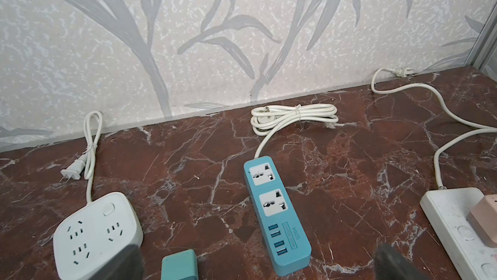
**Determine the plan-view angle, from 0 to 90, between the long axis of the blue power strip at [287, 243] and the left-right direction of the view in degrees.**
73°

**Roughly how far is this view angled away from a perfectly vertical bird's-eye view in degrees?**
44°

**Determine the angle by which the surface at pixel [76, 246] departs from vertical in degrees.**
90°

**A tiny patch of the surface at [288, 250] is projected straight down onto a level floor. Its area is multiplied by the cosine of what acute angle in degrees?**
2°

